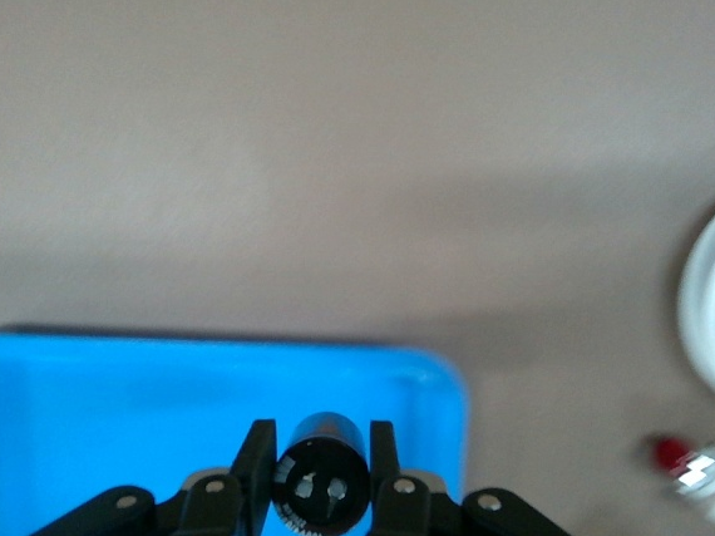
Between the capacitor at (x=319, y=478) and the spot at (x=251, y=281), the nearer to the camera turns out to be the capacitor at (x=319, y=478).
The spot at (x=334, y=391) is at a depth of 31.3cm.
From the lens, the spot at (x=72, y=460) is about 32.0cm away.
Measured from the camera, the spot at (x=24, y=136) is 29.4cm away.
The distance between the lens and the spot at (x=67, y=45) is 28.7cm.
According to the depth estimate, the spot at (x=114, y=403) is 31.5cm from the camera.
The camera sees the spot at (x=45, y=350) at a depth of 28.2cm.
